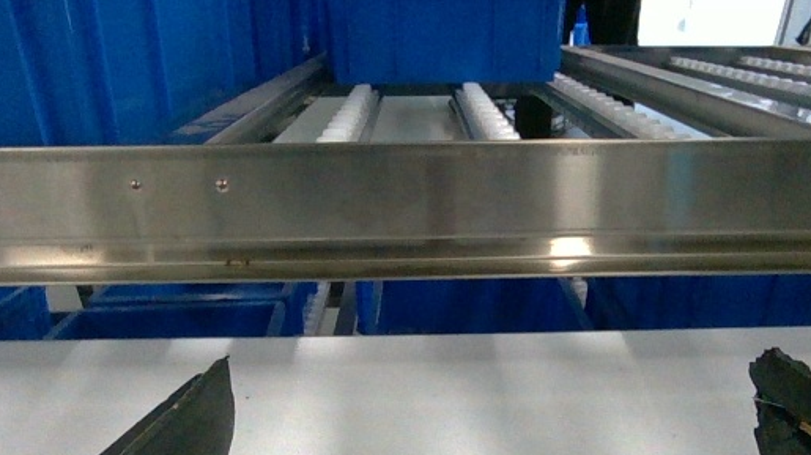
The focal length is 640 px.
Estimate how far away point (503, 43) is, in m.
0.88
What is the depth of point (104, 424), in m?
0.44
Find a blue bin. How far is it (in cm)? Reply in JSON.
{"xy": [389, 2], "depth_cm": 85.2}
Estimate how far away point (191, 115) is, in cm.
59.2
